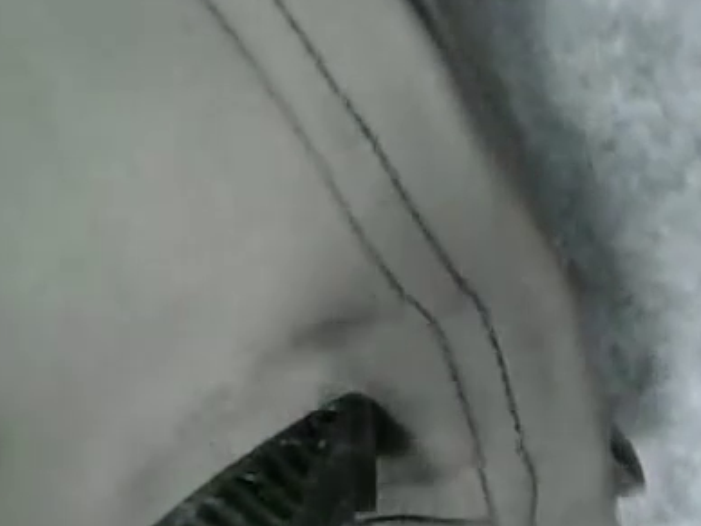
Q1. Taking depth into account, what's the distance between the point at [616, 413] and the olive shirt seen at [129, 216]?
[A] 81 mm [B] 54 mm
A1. A

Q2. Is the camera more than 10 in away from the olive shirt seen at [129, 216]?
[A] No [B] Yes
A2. A

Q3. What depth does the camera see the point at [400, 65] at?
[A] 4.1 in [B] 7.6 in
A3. A

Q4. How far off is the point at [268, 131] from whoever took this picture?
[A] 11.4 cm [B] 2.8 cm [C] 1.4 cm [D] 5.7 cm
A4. A

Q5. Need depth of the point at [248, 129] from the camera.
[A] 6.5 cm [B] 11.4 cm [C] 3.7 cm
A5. B

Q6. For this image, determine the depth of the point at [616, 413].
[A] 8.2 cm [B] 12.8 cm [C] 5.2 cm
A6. B

